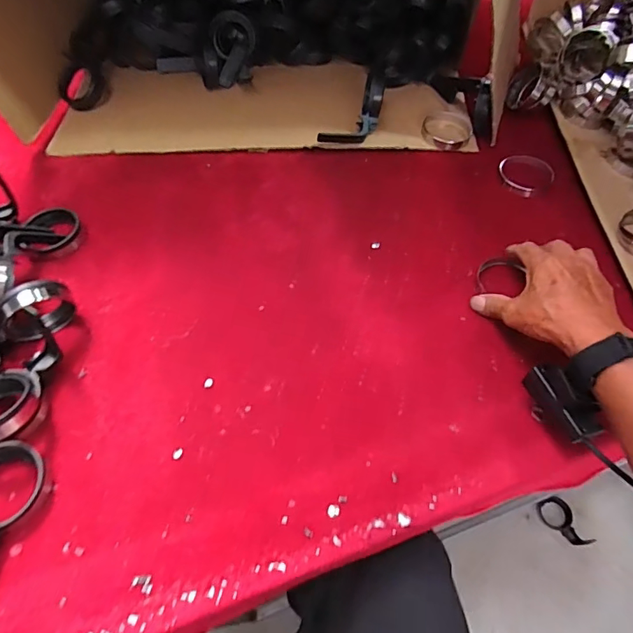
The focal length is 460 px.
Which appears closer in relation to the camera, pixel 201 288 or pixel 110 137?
pixel 201 288

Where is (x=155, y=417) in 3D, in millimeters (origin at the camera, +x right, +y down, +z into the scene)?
(-155, 97, 441)

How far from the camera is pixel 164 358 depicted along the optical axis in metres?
0.479

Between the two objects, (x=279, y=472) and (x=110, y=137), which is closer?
(x=279, y=472)

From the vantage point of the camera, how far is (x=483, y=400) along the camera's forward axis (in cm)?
45.2

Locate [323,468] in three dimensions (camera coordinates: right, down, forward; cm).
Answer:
(0.6, 13.9, 41.7)

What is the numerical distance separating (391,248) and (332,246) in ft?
0.241

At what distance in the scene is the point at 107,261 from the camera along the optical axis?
56.4 centimetres

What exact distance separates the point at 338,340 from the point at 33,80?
0.611 meters

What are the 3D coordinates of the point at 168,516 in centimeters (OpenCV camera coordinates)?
(-12.7, 17.2, 39.3)

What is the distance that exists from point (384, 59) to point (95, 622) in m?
0.746

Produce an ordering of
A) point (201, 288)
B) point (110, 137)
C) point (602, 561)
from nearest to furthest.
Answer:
point (201, 288) < point (110, 137) < point (602, 561)

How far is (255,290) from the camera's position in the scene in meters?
0.528

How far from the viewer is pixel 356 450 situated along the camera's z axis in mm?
426

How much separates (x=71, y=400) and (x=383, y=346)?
1.050 feet

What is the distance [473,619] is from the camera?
3.068 feet

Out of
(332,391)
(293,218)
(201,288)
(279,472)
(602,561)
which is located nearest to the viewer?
(279,472)

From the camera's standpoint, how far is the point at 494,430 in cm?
43.0

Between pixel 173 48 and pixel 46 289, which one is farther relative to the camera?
pixel 173 48

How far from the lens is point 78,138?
704 millimetres

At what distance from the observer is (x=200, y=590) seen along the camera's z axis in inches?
14.20

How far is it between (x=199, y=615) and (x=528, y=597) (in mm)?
879

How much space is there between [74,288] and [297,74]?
1.661 ft
